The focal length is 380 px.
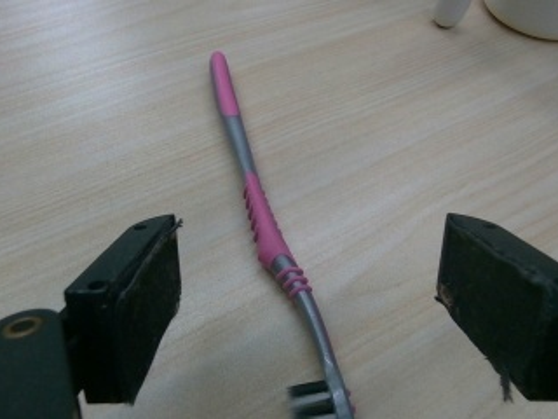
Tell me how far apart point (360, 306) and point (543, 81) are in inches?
6.57

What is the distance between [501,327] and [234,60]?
0.17m

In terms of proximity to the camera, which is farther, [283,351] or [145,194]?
[145,194]

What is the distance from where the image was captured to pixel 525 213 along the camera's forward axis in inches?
6.17

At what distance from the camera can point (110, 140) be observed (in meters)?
0.17

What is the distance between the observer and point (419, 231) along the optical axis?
15.0cm

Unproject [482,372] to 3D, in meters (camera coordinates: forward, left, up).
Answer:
(0.123, -0.067, -0.054)

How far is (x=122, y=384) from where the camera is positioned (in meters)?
0.07

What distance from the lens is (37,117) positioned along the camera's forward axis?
0.567 ft

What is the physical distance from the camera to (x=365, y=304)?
0.13 meters

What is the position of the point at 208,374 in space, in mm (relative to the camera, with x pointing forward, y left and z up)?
(119, 22, -52)

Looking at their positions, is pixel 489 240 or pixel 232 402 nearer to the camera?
pixel 489 240

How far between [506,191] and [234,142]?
12.0cm

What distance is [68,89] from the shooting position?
0.18 meters

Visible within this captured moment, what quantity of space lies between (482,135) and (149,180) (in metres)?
0.15

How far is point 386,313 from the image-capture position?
0.434ft

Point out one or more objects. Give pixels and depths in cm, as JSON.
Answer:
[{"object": "toothbrush", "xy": [260, 217], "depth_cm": 14.4}]

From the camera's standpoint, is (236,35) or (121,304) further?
(236,35)
